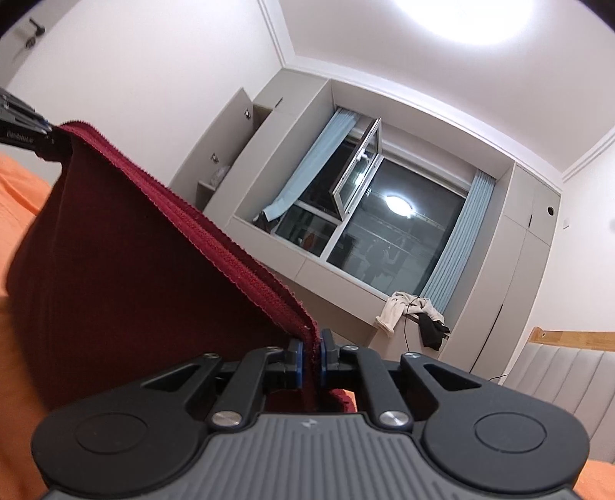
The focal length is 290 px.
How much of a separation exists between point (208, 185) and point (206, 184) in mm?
36

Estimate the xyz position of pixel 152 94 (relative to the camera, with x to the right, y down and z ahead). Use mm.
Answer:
(-1114, -1188, 1473)

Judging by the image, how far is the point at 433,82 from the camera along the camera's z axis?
1912mm

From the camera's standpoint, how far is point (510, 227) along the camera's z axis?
1.828 m

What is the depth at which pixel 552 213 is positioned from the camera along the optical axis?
1779 millimetres

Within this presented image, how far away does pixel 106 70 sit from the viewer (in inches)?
41.34

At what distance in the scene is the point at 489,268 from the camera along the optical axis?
1812 mm

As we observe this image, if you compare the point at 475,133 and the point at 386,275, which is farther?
the point at 386,275

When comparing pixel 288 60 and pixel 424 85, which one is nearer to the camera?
pixel 424 85

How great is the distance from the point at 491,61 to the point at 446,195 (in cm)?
160.8

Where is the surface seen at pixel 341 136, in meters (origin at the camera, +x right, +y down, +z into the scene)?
(0.284, -1.312, 2.669)

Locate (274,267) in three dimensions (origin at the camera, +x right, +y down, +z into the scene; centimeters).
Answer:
(-28.1, 0.6, 207.1)

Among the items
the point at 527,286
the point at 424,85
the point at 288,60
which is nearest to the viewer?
the point at 527,286

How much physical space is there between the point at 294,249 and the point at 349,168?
839 millimetres

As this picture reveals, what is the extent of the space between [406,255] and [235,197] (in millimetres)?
1757

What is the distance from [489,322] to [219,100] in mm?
2767

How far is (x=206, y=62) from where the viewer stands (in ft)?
5.492

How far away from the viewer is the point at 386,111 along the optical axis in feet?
7.736

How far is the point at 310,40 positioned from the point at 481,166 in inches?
79.88

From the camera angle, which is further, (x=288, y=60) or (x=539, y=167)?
(x=288, y=60)

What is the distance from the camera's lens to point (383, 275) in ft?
9.180

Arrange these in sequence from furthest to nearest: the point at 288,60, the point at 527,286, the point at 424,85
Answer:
1. the point at 288,60
2. the point at 424,85
3. the point at 527,286

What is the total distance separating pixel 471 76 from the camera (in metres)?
1.608
